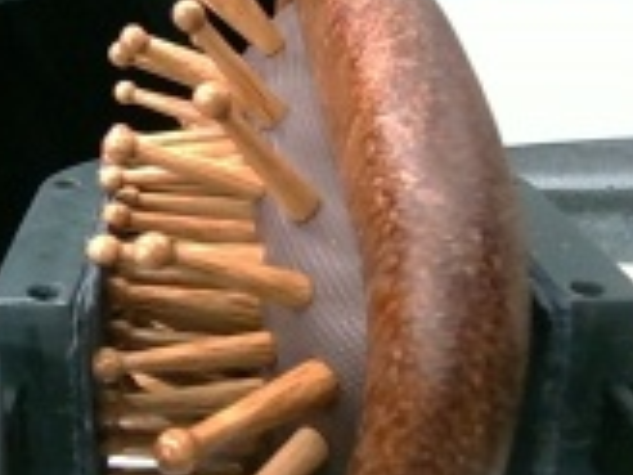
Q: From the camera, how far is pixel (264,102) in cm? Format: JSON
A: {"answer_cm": 10.3}
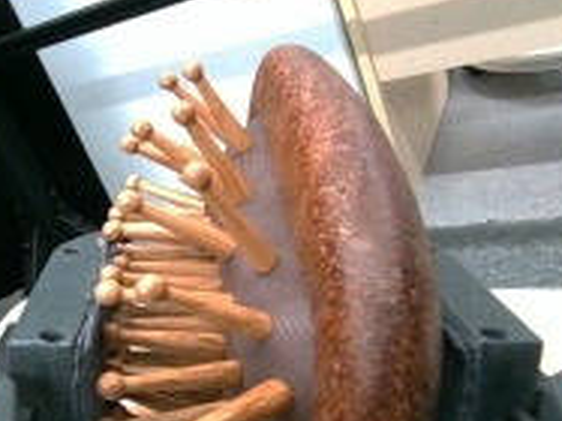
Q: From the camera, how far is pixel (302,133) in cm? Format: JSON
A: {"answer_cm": 8.7}
